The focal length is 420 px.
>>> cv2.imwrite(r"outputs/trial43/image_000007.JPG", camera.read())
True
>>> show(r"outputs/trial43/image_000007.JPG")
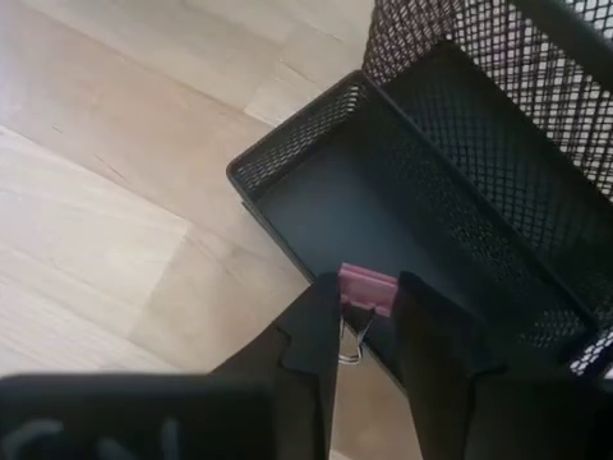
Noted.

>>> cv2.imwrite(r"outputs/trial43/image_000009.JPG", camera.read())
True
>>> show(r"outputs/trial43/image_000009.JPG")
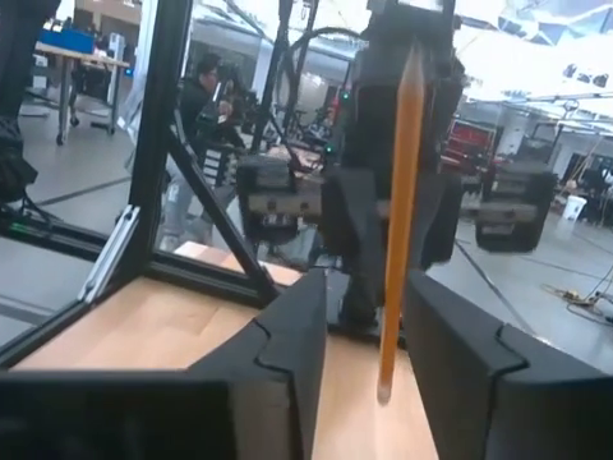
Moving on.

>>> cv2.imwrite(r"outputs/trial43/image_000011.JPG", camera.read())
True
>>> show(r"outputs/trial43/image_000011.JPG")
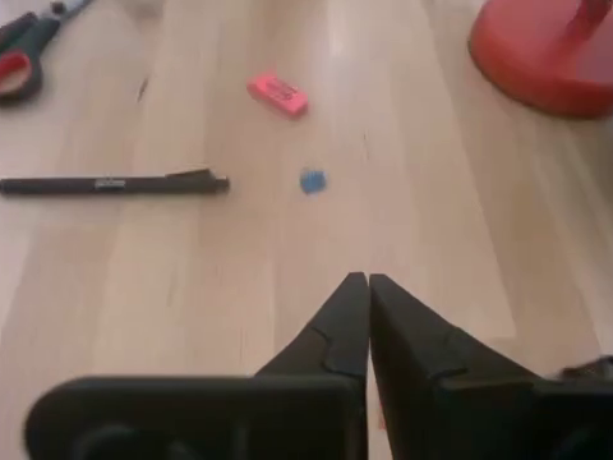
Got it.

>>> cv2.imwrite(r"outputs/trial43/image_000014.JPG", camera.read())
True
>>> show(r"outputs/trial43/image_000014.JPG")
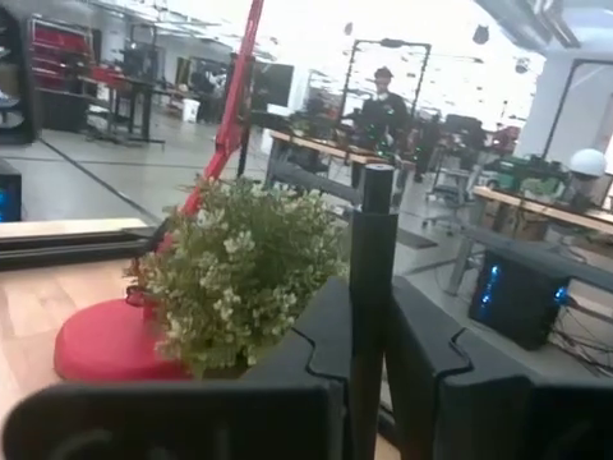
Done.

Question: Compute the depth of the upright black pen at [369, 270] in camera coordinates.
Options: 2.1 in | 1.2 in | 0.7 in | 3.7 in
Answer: 3.7 in

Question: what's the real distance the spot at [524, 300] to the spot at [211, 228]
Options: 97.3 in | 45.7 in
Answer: 97.3 in

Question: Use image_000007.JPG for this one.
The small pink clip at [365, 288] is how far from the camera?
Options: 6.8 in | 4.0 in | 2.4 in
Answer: 4.0 in

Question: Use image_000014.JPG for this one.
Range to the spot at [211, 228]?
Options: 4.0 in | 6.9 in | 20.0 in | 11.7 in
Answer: 11.7 in

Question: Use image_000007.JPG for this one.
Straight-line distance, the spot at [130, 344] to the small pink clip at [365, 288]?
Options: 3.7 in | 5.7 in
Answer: 3.7 in

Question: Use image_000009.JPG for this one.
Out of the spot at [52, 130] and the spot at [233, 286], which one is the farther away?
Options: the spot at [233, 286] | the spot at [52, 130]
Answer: the spot at [52, 130]

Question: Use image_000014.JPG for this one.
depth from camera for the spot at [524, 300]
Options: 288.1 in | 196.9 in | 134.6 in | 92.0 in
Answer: 92.0 in

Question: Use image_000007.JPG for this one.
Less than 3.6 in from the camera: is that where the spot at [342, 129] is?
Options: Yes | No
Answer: No

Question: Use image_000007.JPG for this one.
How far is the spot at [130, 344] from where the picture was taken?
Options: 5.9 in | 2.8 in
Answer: 5.9 in

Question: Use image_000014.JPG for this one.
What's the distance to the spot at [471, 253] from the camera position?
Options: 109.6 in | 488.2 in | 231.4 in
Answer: 109.6 in

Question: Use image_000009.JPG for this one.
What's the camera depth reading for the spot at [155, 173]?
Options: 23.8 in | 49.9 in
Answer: 23.8 in

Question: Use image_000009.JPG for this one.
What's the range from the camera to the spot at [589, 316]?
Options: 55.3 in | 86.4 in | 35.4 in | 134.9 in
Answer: 134.9 in

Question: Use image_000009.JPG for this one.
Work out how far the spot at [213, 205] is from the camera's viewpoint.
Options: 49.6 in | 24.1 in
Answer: 24.1 in

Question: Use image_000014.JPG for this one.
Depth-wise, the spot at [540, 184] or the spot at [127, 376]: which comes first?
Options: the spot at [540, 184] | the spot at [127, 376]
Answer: the spot at [127, 376]

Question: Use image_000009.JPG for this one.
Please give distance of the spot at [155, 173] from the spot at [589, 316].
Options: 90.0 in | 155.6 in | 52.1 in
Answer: 155.6 in

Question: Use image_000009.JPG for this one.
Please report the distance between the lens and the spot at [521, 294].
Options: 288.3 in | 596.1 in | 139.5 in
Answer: 139.5 in

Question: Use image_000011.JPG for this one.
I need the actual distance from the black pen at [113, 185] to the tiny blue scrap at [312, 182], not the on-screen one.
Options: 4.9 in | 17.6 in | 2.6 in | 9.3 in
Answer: 4.9 in

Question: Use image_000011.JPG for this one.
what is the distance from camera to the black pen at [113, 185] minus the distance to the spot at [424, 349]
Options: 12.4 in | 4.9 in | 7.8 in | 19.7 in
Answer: 7.8 in

